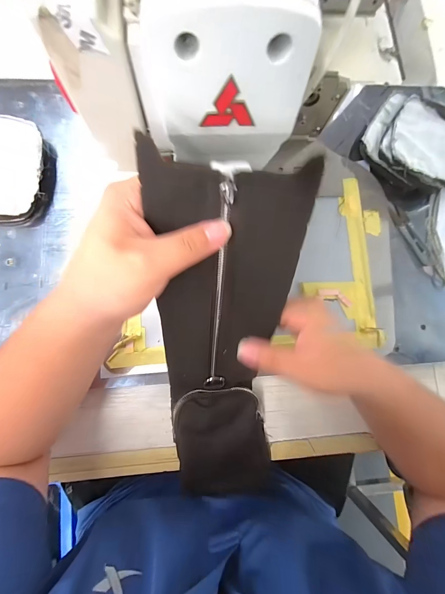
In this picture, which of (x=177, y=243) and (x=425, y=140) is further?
(x=425, y=140)

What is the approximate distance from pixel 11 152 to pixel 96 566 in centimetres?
46.4

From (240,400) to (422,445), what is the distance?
19.3 cm

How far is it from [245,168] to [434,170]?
37.6cm

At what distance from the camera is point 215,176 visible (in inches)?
6.54

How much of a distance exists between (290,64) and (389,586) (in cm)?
38.6

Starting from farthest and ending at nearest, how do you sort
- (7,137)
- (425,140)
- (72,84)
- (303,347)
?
(425,140), (7,137), (303,347), (72,84)

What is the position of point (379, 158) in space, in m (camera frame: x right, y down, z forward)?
(0.242, -0.213, 0.398)

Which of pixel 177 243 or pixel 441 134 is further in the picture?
pixel 441 134

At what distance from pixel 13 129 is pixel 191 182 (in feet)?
1.113

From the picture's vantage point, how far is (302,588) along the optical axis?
21.9 cm

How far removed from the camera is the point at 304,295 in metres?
0.370

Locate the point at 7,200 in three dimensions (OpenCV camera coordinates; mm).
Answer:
(-283, -127, 334)

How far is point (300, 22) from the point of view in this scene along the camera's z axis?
12.9 centimetres

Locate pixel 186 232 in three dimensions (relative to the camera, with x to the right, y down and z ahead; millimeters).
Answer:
(-25, -44, 176)

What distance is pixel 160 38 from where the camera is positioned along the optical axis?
0.430ft

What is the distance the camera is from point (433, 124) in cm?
39.8

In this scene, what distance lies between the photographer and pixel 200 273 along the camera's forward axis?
215 millimetres

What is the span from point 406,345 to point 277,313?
0.262 metres

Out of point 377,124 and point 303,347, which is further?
point 377,124

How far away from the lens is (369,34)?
443 mm

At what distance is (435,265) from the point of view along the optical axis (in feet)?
1.303

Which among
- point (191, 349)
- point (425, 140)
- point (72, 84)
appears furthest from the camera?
point (425, 140)
